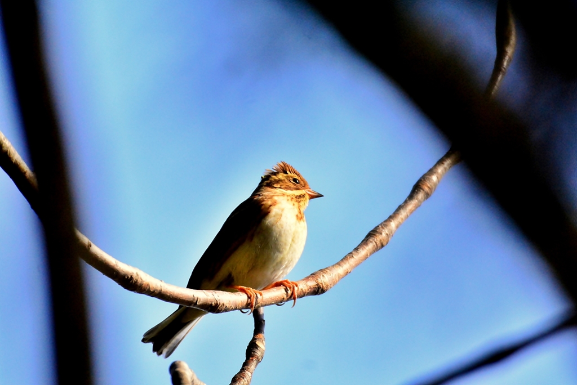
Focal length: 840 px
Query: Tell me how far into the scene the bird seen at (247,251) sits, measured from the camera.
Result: Estimated at 48.5 centimetres.
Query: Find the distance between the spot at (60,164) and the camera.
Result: 23.5 centimetres or so.
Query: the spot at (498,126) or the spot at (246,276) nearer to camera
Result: The spot at (498,126) is the nearer one.
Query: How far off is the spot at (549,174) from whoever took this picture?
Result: 24.3 centimetres or so.
